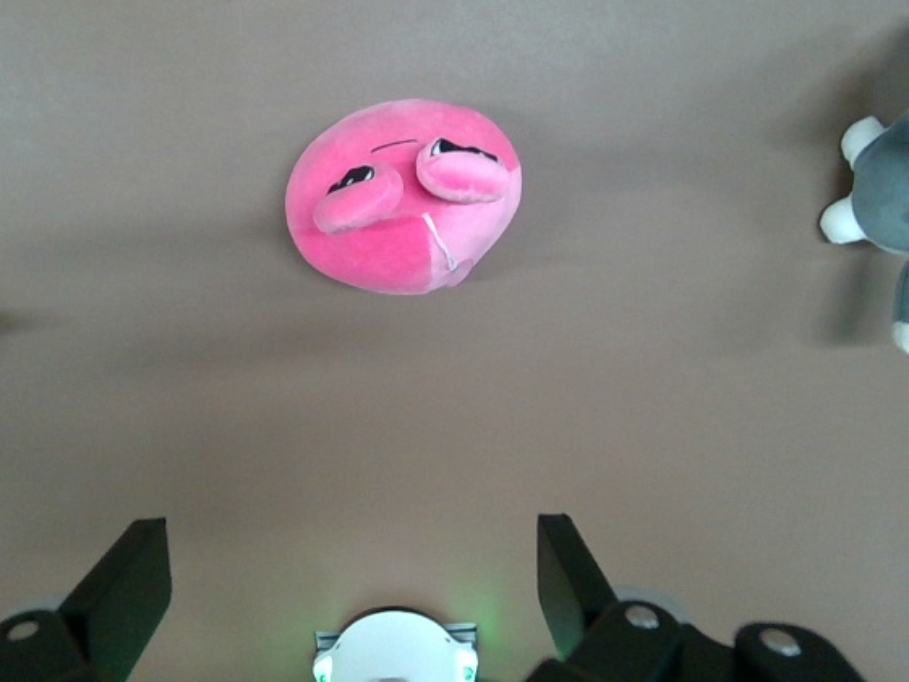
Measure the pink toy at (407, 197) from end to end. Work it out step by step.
Physical size: about 18.2 cm
Edges: (285, 197), (519, 197)
Apparent size = 519 - 285 = 234 px
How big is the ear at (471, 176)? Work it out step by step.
Physical size: about 5.8 cm
Edges: (417, 161), (506, 187)
Apparent size = sqrt((506 - 417)^2 + (187 - 161)^2) = 93 px
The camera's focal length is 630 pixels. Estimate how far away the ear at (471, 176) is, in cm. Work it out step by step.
Distance = focal length * physical size / apparent size = 630 * 5.8 / 93 = 39.3 cm
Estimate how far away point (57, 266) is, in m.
0.60
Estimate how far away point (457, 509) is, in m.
0.67
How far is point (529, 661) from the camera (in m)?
0.73
